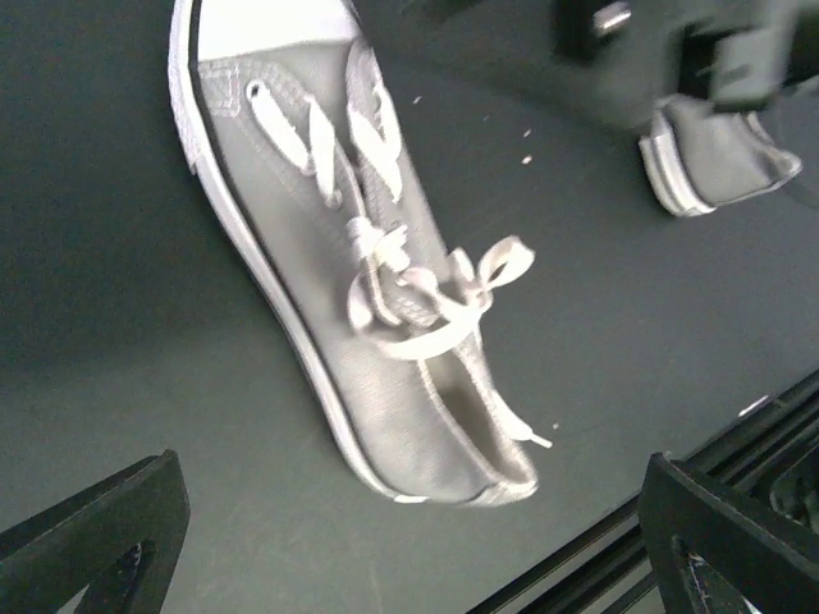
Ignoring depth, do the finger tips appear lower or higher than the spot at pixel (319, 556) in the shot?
Higher

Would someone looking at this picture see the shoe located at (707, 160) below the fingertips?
No

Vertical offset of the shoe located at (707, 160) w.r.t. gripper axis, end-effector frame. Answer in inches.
Up 0.7 inches

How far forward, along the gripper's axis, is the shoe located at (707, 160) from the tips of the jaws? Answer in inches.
10.7 inches

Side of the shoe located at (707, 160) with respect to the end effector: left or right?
Right

